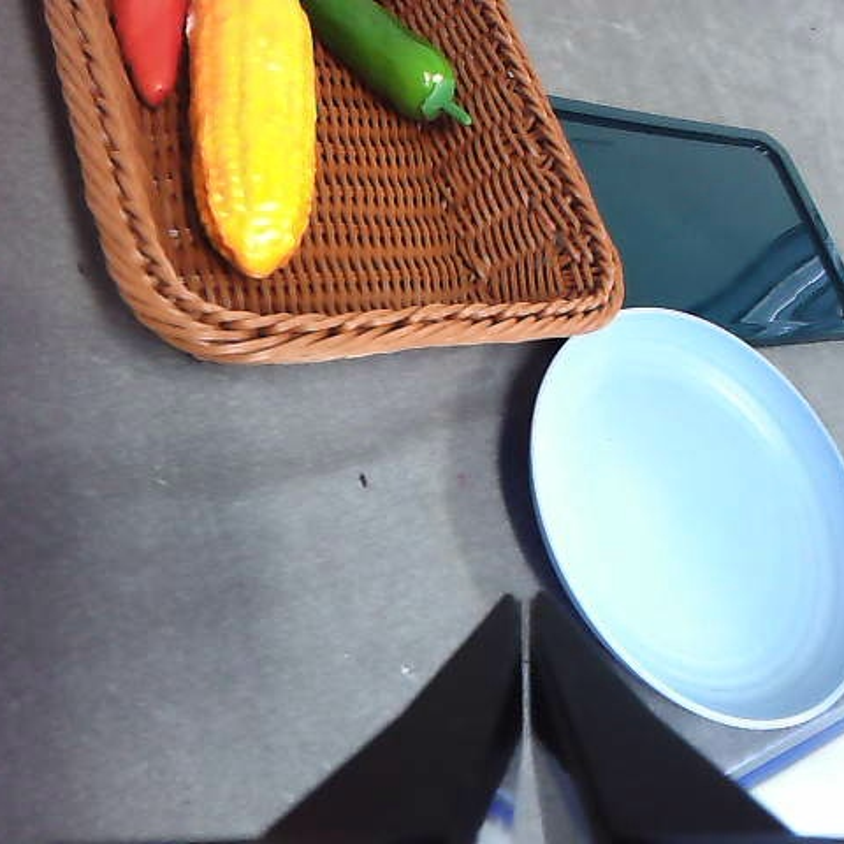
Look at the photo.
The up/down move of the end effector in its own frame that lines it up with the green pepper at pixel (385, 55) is 10.0 centimetres up.
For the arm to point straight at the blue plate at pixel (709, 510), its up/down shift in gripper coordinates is 11.0 centimetres down.
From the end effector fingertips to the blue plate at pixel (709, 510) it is 29.1 centimetres.
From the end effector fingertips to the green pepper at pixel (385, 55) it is 31.5 centimetres.
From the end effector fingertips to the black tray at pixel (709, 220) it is 43.0 centimetres.
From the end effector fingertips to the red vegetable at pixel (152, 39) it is 29.1 centimetres.
